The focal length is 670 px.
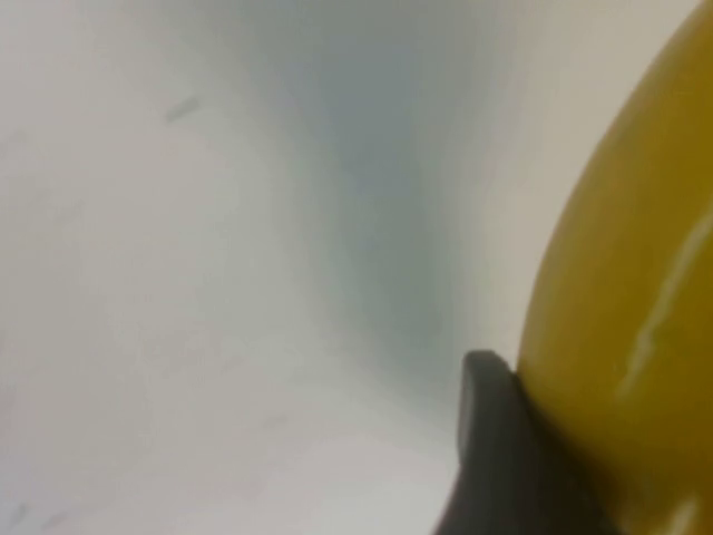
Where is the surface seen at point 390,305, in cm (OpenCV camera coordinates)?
(1.0, 0.7, 19.4)

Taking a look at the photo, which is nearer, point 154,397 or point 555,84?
point 555,84

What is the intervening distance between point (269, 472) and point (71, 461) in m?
0.063

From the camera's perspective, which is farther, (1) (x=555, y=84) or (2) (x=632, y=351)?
(1) (x=555, y=84)

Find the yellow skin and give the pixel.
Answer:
(636, 280)

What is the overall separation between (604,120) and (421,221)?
2.10 inches

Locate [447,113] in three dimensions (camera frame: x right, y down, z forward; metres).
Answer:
(0.024, -0.044, 0.177)

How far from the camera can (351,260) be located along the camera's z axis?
0.191 m

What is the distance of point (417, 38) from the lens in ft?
0.565

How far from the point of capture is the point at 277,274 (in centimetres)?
19.4

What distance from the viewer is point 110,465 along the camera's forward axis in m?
0.215

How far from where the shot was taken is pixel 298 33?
17.5 centimetres

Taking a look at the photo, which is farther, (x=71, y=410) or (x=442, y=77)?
(x=71, y=410)

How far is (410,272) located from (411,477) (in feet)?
0.215

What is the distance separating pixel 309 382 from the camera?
0.203 meters

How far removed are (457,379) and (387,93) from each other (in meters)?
0.084

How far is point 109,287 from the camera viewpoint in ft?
0.655

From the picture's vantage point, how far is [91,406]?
0.691 feet
